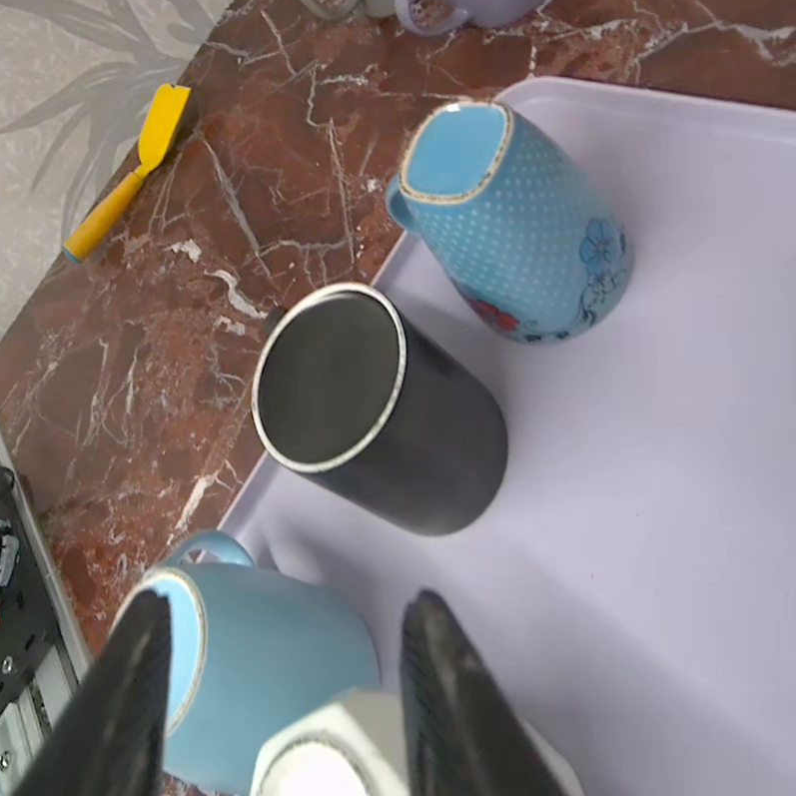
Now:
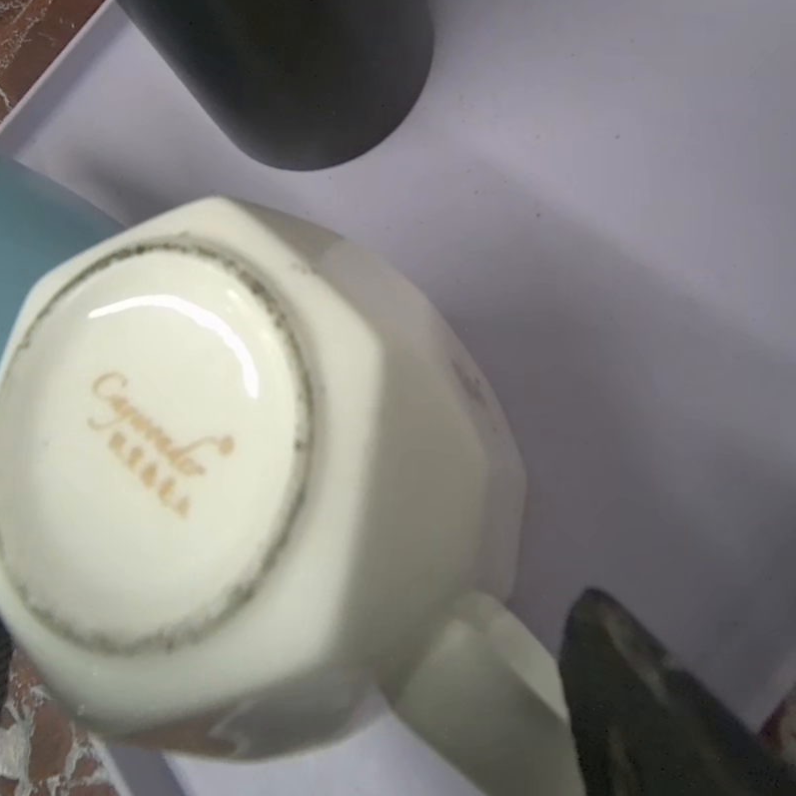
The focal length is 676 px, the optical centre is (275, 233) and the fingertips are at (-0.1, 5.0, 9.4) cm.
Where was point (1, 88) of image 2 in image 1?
[230, 464]
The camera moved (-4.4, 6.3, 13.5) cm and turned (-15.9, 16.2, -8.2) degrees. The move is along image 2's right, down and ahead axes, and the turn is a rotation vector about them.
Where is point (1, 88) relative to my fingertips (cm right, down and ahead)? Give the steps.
Same point in image 1: (230, 464)
Lens distortion: small, but non-square pixels can throw off triangulation
Depth: about 29.4 cm
Right of the camera: about -11.9 cm
Down from the camera: about -5.9 cm
From the fingertips = (right, down, depth) - fingertips = (-11.9, -5.9, 29.4) - (-0.1, 5.0, 9.4) = (-11.8, -10.9, 20.0) cm
If I closed now, would that point be between the fingertips? no
